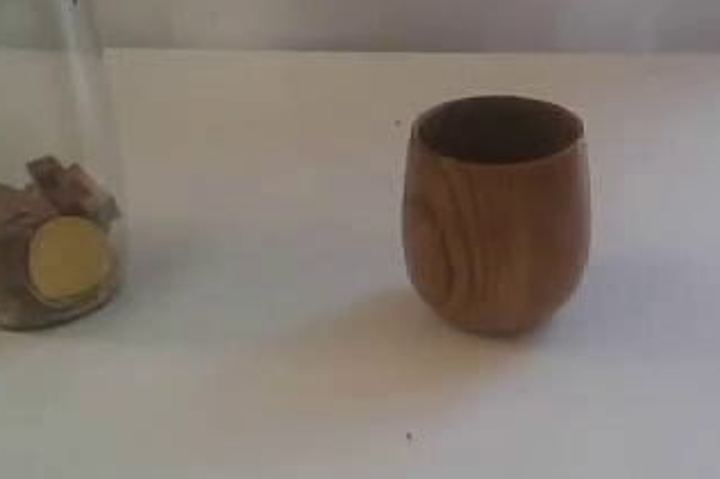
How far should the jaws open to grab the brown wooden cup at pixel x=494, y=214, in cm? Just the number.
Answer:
7.3
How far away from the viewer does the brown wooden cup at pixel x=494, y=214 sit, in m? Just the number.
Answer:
0.408
